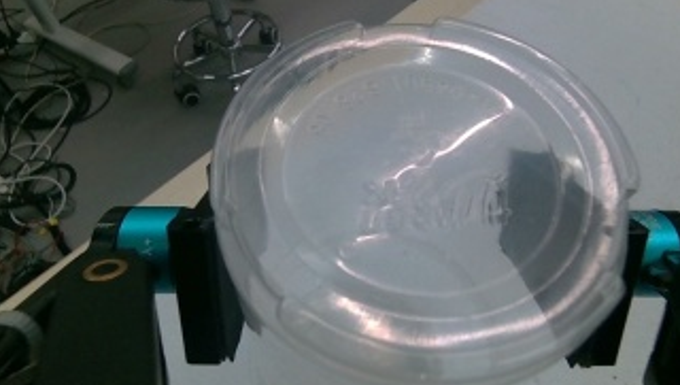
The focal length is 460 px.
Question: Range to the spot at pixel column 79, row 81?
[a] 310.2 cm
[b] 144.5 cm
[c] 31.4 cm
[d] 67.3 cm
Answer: b

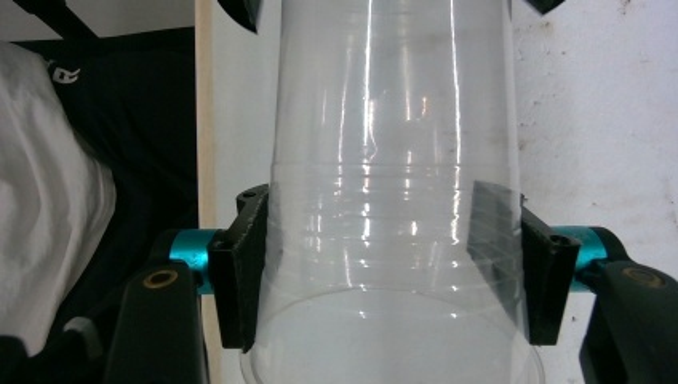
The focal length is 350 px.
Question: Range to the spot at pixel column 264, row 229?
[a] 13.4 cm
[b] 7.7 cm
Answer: b

